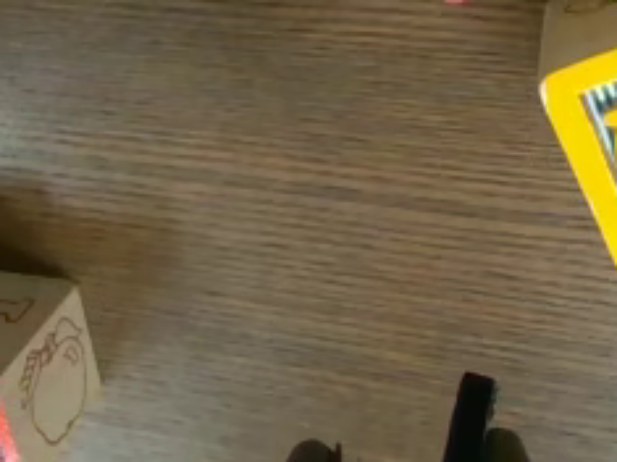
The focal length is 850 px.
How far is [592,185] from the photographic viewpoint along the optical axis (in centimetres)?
10.3

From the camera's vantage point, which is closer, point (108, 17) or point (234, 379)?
point (108, 17)

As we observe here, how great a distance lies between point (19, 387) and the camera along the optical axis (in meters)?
0.164

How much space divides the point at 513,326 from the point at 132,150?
77 millimetres

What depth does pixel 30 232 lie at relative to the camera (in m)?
0.175

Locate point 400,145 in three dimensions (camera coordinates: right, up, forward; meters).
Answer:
(0.016, 0.014, 0.142)

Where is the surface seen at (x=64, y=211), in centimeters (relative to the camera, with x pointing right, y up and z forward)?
(-4.7, 0.4, 17.0)

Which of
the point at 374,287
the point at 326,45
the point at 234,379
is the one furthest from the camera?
the point at 234,379

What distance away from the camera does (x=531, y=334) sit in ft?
0.512

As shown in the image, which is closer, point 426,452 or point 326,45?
point 326,45

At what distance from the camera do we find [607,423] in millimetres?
162

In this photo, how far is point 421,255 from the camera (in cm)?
15.3

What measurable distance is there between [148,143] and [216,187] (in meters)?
0.015

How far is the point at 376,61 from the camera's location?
0.442 feet

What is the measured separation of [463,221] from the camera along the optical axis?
0.146 meters

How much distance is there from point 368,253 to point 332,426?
4.6 cm

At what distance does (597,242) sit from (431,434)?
57mm

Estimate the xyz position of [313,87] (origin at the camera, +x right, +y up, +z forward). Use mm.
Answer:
(1, 24, 140)

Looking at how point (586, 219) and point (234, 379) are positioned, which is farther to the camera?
point (234, 379)

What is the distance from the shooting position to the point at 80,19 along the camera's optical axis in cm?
14.5

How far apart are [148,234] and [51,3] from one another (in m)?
0.047

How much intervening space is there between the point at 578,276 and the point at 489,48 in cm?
4.5

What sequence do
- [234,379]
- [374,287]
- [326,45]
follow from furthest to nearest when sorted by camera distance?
1. [234,379]
2. [374,287]
3. [326,45]
